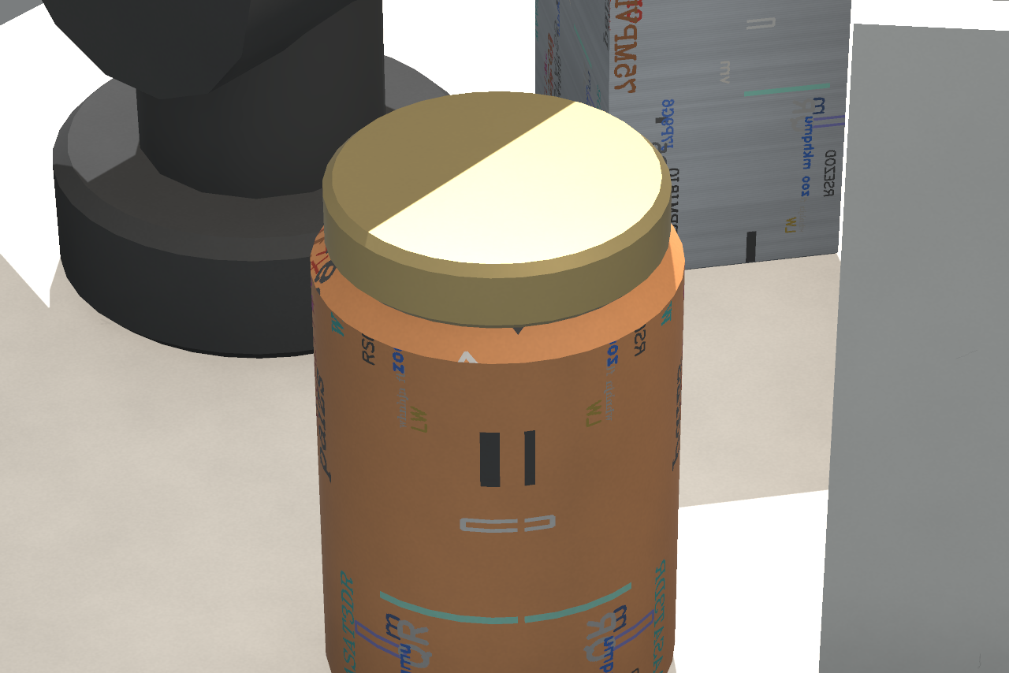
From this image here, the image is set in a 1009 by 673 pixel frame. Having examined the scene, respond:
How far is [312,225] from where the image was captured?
0.91m

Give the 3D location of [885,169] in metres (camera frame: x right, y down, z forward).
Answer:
(0.074, -0.032, 0.733)

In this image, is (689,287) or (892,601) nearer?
(892,601)

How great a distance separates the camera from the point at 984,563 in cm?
78.3

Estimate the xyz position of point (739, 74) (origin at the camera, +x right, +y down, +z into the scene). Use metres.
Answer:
(0.058, -0.064, 0.926)

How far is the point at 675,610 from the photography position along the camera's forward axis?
0.84 meters

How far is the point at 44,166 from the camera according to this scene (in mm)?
1000

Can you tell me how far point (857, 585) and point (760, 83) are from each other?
0.18 m

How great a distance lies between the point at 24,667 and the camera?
825 millimetres

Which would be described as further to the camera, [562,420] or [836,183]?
[836,183]

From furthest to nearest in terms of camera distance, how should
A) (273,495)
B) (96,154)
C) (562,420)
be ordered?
(96,154), (273,495), (562,420)

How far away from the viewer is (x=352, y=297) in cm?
75.0

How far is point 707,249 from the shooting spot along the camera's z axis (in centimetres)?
95.3

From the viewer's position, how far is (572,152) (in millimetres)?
764

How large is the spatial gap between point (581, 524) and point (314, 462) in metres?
0.14

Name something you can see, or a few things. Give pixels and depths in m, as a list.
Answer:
- jar (498, 392): 0.740 m

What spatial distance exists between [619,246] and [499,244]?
24mm

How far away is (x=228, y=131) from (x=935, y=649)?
226mm
